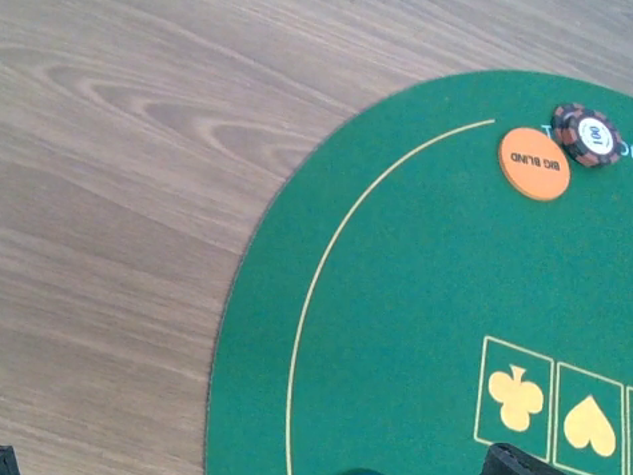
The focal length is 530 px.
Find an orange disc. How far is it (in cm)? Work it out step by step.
Position in the image: (534, 164)
Edges: (506, 136), (562, 192)
Size in the image = sqrt((562 - 506)^2 + (192 - 136)^2) = 79 px
True size ≈ 4.8 cm
Depth = focal length * true size / size in the image = 530 * 4.8 / 79 = 32.2 cm
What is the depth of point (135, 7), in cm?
28.8
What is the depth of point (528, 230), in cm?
30.3
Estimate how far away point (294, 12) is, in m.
0.314
